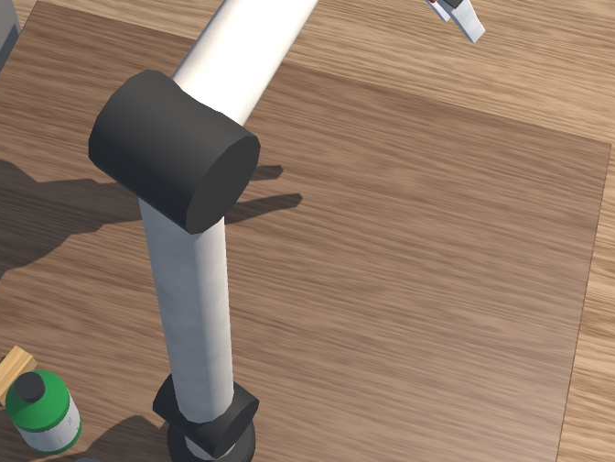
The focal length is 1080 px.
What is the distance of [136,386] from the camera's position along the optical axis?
128.6cm

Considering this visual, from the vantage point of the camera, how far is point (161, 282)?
32.74 inches

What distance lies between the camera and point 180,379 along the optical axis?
3.293ft

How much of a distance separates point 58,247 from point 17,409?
27.5 centimetres

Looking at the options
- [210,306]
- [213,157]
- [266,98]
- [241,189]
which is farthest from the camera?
[266,98]

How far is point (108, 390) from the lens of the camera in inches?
50.50

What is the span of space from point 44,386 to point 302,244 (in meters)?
0.391

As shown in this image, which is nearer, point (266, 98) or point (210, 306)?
point (210, 306)

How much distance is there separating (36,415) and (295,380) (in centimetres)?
31.0

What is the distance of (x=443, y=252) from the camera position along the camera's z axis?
4.537ft

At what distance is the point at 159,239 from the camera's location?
30.03 inches

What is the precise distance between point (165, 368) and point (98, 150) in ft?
2.110

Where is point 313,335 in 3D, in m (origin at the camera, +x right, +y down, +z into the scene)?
(0.007, 0.128, 1.324)

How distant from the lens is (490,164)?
4.751 ft

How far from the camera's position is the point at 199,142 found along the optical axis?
67.0 centimetres

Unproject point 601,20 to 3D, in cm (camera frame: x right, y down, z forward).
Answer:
(68.4, -48.8, 249.0)

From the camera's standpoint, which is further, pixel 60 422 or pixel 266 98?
pixel 266 98
